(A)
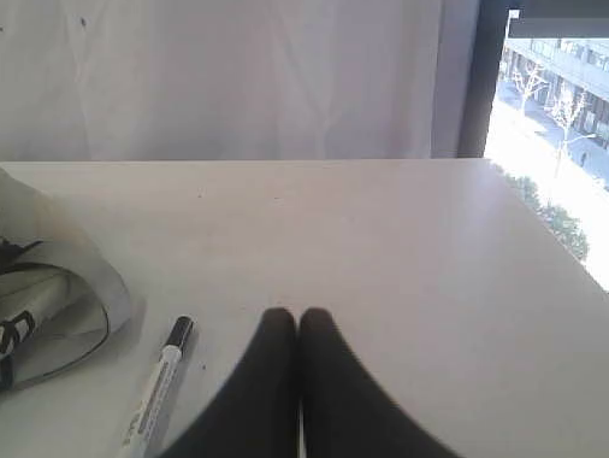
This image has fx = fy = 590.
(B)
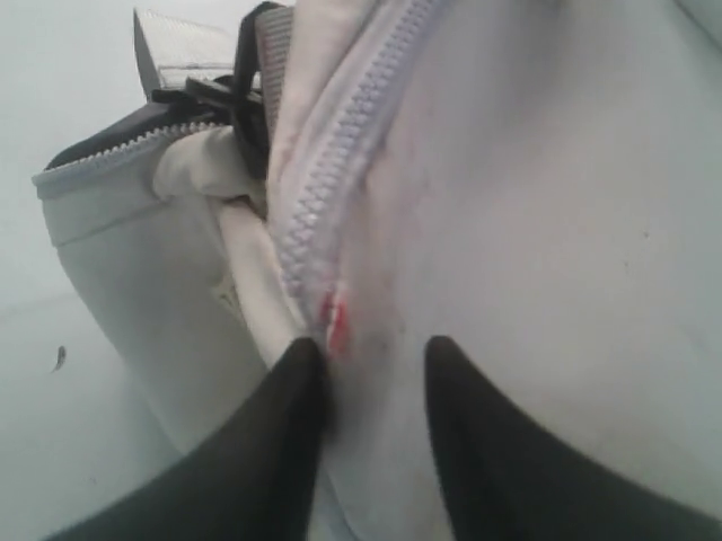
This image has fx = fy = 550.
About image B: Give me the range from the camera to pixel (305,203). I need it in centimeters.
10.9 centimeters
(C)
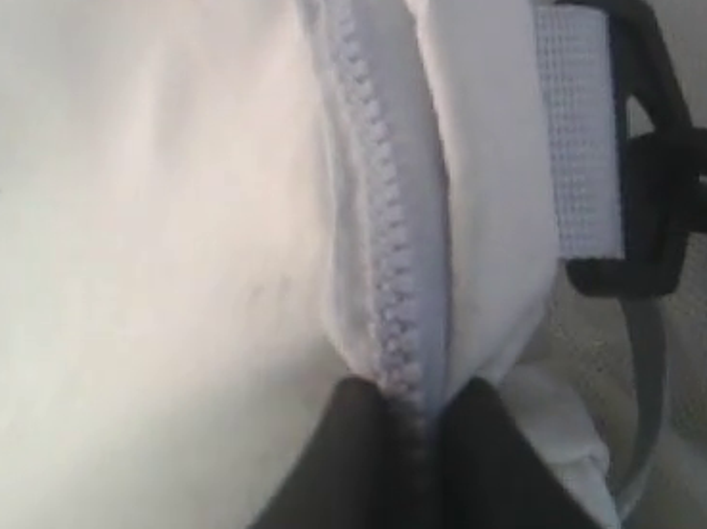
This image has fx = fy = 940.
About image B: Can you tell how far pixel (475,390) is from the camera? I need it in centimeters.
9.2 centimeters
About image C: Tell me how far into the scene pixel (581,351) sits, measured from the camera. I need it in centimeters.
21.1 centimeters
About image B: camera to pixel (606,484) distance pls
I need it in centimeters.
6.6 centimeters
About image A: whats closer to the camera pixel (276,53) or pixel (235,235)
pixel (235,235)
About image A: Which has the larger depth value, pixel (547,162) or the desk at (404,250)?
pixel (547,162)
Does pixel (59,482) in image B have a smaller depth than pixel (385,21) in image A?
yes
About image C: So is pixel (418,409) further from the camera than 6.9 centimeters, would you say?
yes
